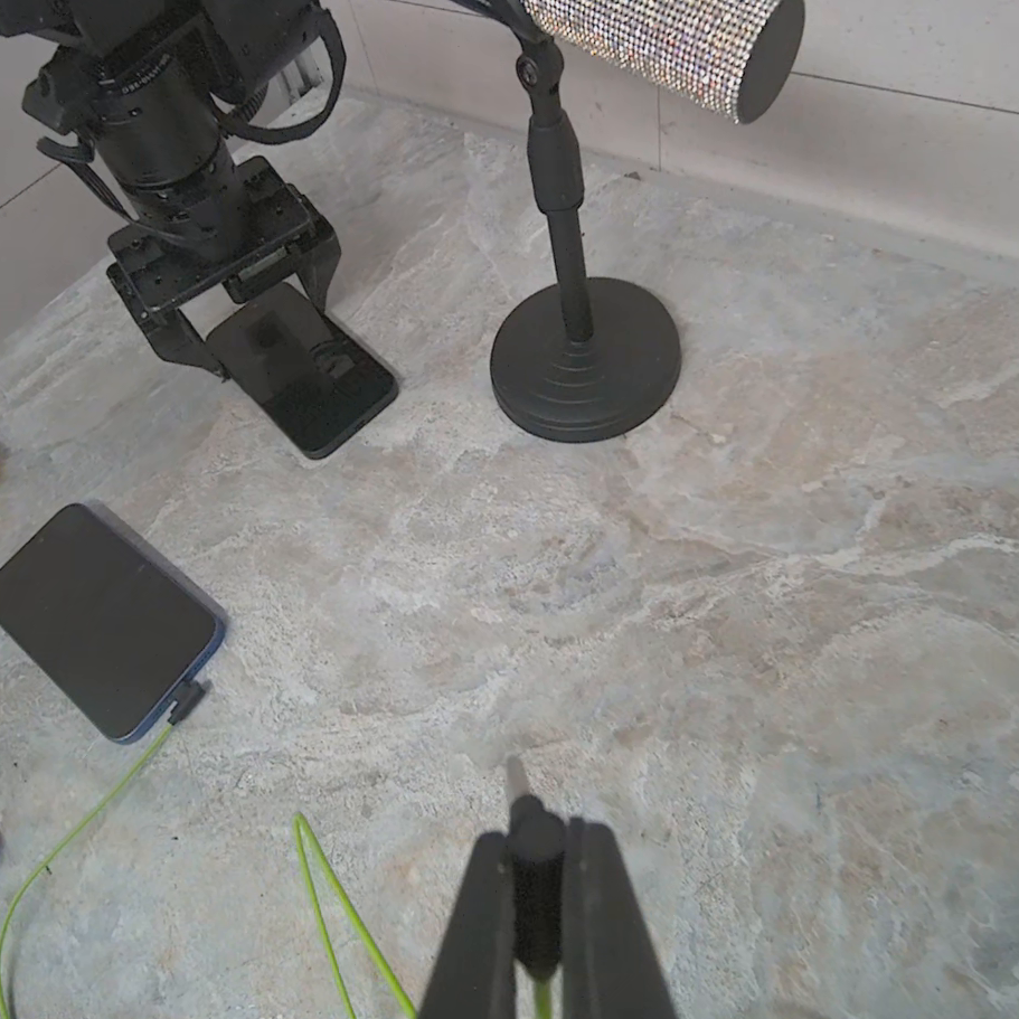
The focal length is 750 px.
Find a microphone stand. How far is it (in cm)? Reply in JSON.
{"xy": [590, 351], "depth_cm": 44.2}
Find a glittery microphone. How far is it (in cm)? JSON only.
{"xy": [650, 2], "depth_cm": 24.5}
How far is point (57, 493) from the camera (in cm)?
48.0
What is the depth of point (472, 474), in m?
0.432
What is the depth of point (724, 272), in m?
0.491
